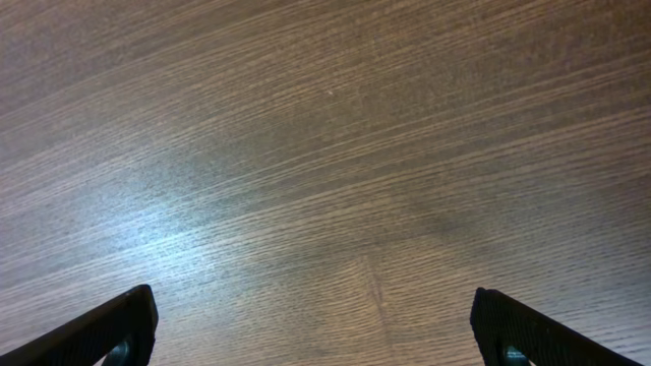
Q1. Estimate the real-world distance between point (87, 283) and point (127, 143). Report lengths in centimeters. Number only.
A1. 10.8

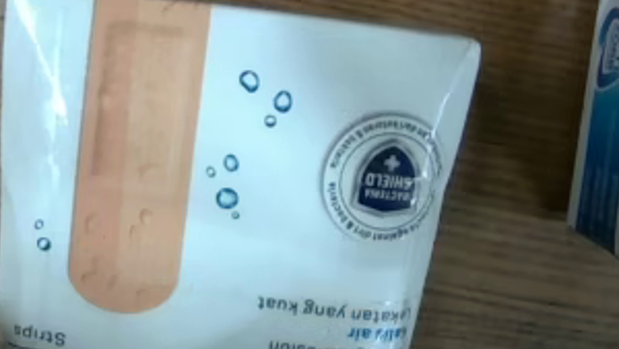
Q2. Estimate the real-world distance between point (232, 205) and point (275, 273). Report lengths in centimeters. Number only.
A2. 1.4

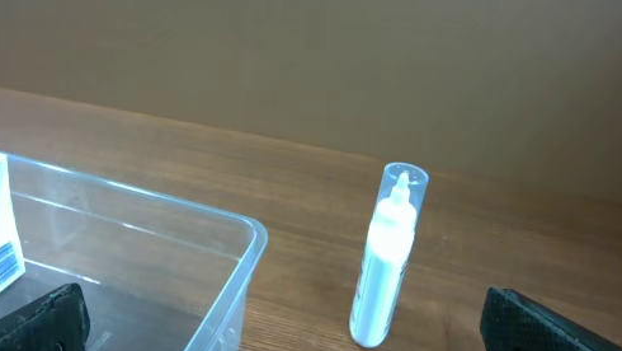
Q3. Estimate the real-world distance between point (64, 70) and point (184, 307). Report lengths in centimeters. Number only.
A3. 53.3

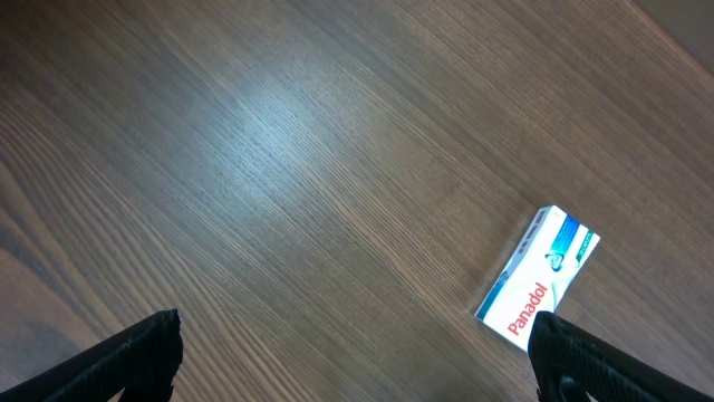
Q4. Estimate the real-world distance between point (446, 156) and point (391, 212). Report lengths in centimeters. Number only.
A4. 7.6

